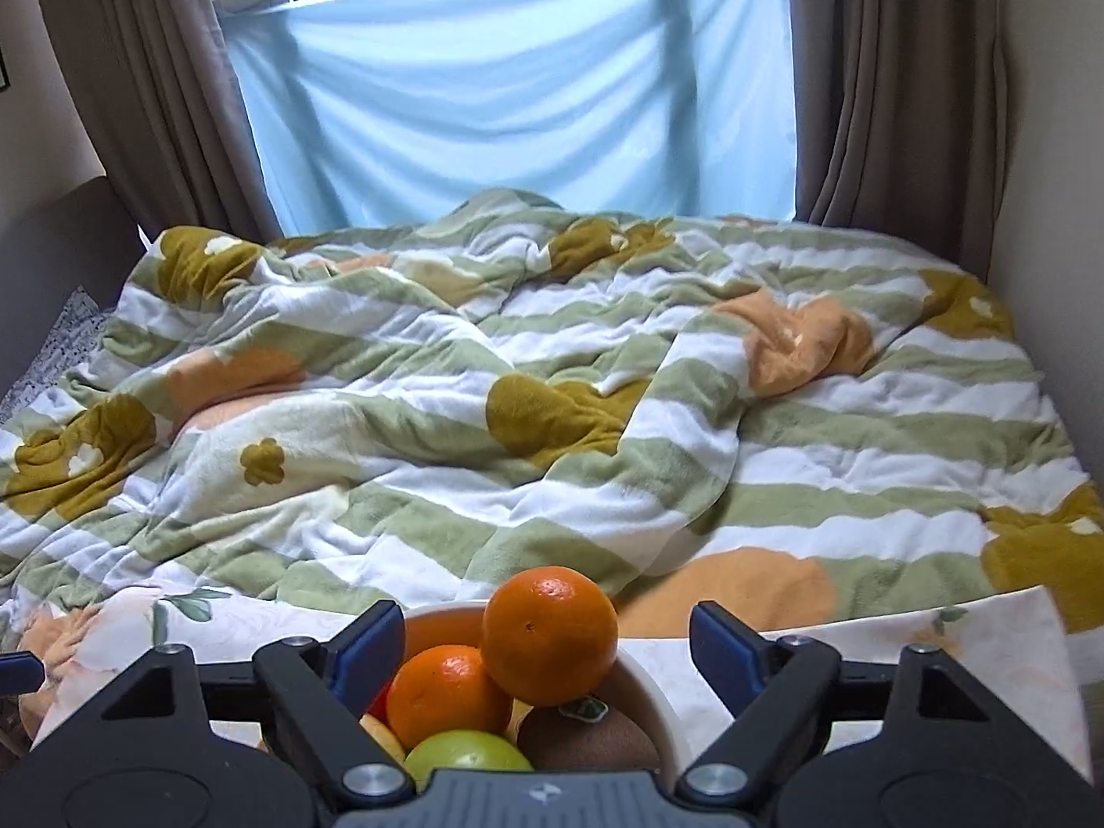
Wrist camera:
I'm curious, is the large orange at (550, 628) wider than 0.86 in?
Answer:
yes
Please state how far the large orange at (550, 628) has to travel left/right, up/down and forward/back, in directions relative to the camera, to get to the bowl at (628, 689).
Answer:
right 1.3 in, down 1.3 in, forward 0.9 in
